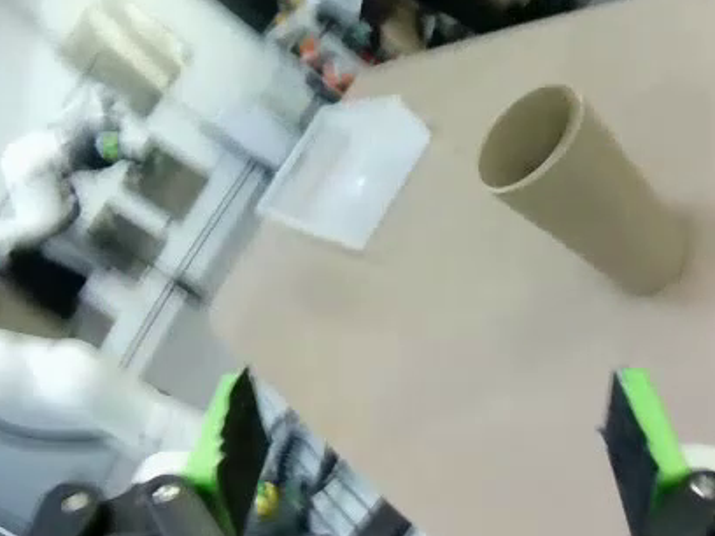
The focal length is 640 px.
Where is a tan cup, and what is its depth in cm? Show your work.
Pixel: (591, 198)
Edges: (551, 233), (626, 158)
Size in pixels = √((626 − 551)² + (233 − 158)²) = 106 px
True size ≈ 6.9 cm
Depth = focal length × true size ÷ size in pixels = 640 × 6.9 ÷ 106 = 41.7 cm
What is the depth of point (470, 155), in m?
0.769
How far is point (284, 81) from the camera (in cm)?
442.5
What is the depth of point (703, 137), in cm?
50.1
